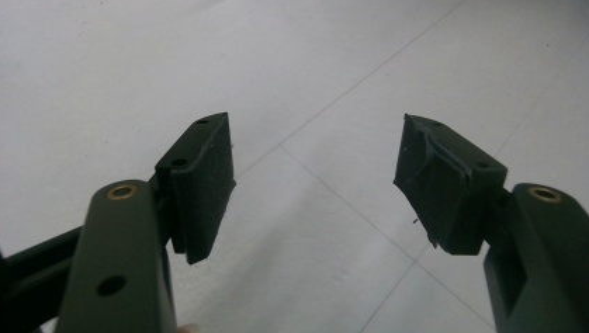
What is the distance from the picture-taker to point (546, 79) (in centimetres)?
20.8

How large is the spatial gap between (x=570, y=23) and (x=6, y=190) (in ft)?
1.309

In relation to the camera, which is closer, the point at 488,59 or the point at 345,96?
the point at 345,96

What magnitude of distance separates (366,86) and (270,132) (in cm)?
7.2

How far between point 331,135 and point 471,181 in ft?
0.355

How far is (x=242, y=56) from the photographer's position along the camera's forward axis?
0.213 metres

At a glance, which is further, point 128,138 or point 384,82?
point 384,82

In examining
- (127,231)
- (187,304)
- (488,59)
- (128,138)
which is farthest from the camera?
(488,59)

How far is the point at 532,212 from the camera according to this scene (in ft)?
0.219

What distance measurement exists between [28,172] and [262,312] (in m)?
0.144

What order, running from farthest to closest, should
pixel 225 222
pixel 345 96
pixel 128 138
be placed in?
pixel 345 96 → pixel 128 138 → pixel 225 222

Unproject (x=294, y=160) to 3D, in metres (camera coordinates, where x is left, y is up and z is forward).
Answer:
(0.000, 0.003, 0.169)

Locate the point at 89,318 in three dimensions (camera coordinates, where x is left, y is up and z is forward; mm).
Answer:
(32, -24, 47)

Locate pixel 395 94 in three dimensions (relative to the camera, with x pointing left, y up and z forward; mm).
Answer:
(-65, 46, 197)

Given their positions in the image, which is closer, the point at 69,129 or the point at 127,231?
the point at 127,231

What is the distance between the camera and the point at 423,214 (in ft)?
0.319

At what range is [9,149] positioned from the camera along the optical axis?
0.550 ft

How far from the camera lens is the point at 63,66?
0.203 metres

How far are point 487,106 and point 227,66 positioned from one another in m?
0.172

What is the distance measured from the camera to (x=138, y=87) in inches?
7.69

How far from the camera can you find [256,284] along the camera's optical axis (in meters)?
0.135

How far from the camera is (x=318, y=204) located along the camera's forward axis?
0.156 metres

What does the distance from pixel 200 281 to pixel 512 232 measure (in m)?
0.118
